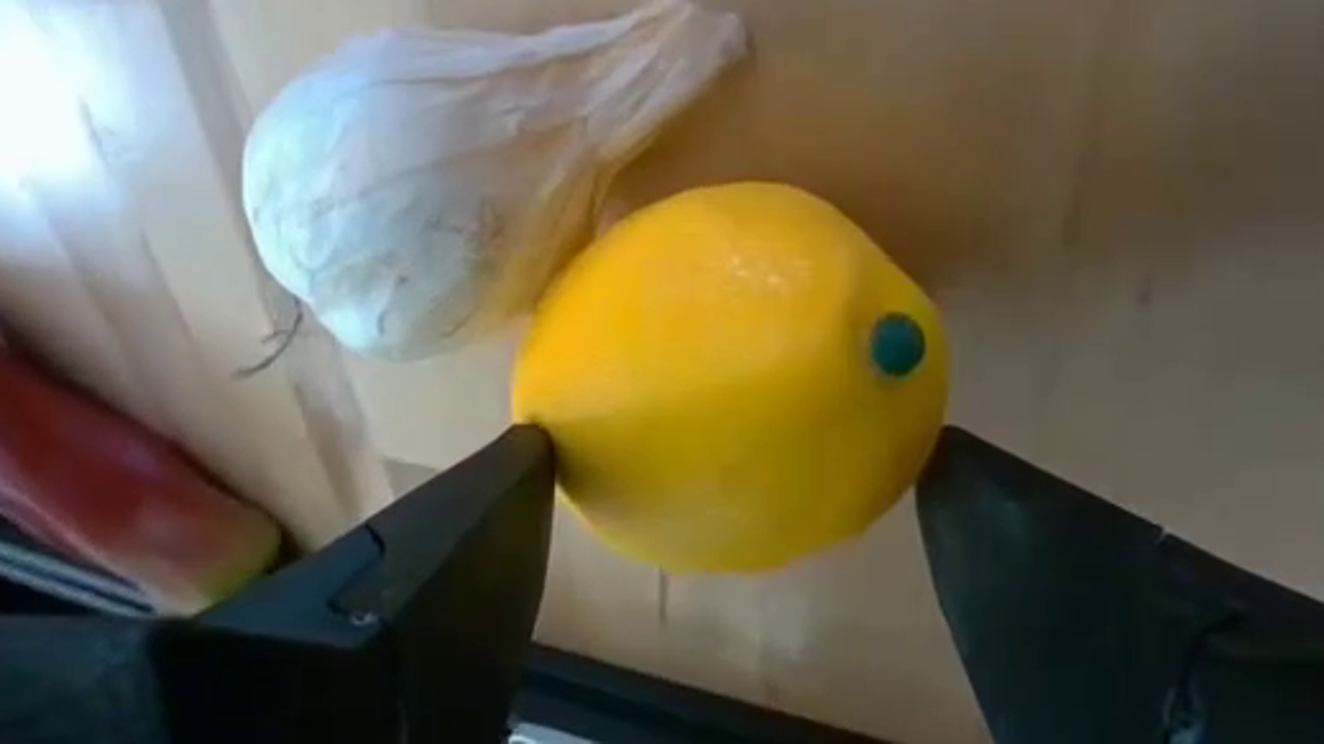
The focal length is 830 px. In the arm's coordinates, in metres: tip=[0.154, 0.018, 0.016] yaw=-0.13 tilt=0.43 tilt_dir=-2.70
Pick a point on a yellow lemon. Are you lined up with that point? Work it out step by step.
Yellow lemon: pixel (732, 361)
Going straight down, the gripper lands at: (745, 461)
Gap right in the image ≈ 0.000 m
Gap up in the image ≈ 0.022 m
Image right, in the arm's axes = (cos(yaw), sin(yaw)) = (cos(-0.13), sin(-0.13)) = (0.992, -0.130)
Image up, in the arm's axes = (-sin(yaw), cos(yaw)) = (0.130, 0.992)
Move = gap right × image right + gap up × image up = 0.000 × (0.992, -0.130) + 0.022 × (0.130, 0.992) = (0.003, 0.022) m
Target = tip + move = (0.154, 0.018) + (0.003, 0.022) = (0.157, 0.040) m
Length of the move = √(0.003² + 0.022²) = 0.022 m
Lined up (within 0.02 m)? 0.022 ≥ 0.02, so no
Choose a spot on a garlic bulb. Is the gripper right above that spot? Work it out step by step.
Garlic bulb: pixel (438, 152)
Going straight down, the gripper lands at: (745, 461)
Gap right in the image ≈ -0.041 m
Gap up in the image ≈ 0.037 m
Image right, in the arm's axes = (cos(yaw), sin(yaw)) = (cos(-0.13), sin(-0.13)) = (0.992, -0.130)
Image up, in the arm's axes = (-sin(yaw), cos(yaw)) = (0.130, 0.992)
Move = gap right × image right + gap up × image up = -0.041 × (0.992, -0.130) + 0.037 × (0.130, 0.992) = (-0.036, 0.042) m
Target = tip + move = (0.154, 0.018) + (-0.036, 0.042) = (0.118, 0.060) m
Length of the move = √((-0.036)² + 0.042²) = 0.055 m
Lined up (within 0.02 m)? 0.055 ≥ 0.02, so no
